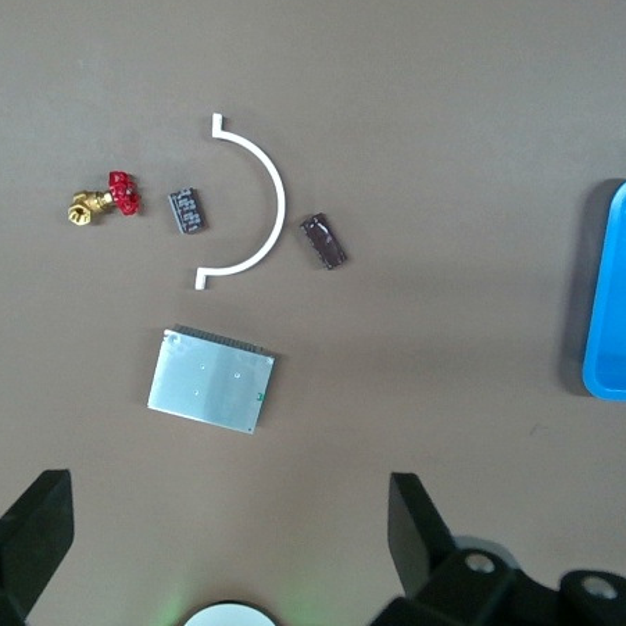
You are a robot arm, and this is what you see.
Before I do anything, I need to know how wide the silver box is. (Unit: centimetres)
Answer:
~13.0 cm
the depth at the white curved bracket, in centimetres?
Answer:
~59.7 cm
